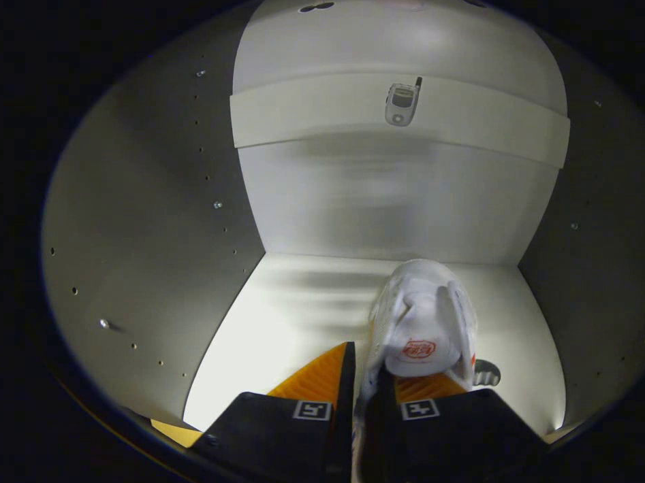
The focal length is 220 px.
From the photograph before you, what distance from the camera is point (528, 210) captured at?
0.165 metres

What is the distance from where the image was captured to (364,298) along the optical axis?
0.201m

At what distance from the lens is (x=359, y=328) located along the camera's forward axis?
17.4 centimetres

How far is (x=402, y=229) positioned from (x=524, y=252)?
0.172 meters

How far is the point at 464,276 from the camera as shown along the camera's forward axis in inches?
8.35

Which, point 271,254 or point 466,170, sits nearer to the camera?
point 466,170

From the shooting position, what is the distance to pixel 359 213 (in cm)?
22.8

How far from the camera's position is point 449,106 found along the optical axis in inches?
5.27

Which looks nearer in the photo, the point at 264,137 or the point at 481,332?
the point at 481,332

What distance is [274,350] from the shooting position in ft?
0.541

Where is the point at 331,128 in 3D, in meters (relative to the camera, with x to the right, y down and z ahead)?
(0.003, -0.116, 0.178)

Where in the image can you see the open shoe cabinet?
(152, 269)

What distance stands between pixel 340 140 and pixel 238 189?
4.86 inches

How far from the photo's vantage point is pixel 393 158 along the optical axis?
18.2 centimetres

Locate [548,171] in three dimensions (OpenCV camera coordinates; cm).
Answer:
(22.4, -9.1, 12.8)

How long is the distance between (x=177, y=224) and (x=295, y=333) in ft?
0.471

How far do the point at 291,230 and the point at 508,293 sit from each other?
267 mm
